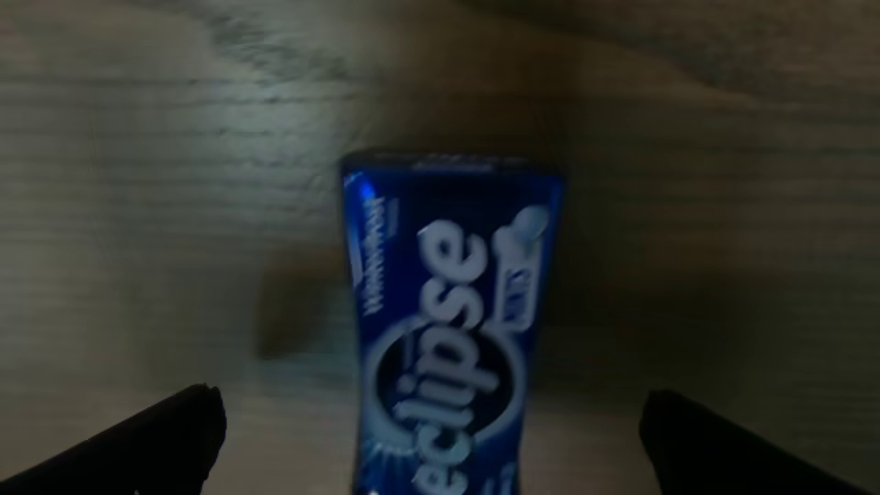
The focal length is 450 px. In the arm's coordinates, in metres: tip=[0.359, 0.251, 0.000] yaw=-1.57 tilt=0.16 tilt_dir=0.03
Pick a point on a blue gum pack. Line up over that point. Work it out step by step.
Blue gum pack: pixel (447, 316)
Where the gripper would land: (439, 390)
Gap right in the picture ≈ 0.001 m
Gap up in the picture ≈ 0.026 m
Picture right, in the arm's axes = (cos(yaw), sin(yaw)) = (cos(-1.57), sin(-1.57)) = (0.001, -1.000)
Picture up, in the arm's axes = (-sin(yaw), cos(yaw)) = (1.000, 0.001)
Move = gap right * picture right + gap up * picture up = 0.001 * (0.001, -1.000) + 0.026 * (1.000, 0.001) = (0.026, -0.001) m
Target = tip + move = (0.359, 0.251) + (0.026, -0.001) = (0.385, 0.250) m
Distance to move = sqrt(0.026^2 + (-0.001)^2) = 0.026 m
Lined up before moving (within 0.02 m)? 0.026 >= 0.02, so no
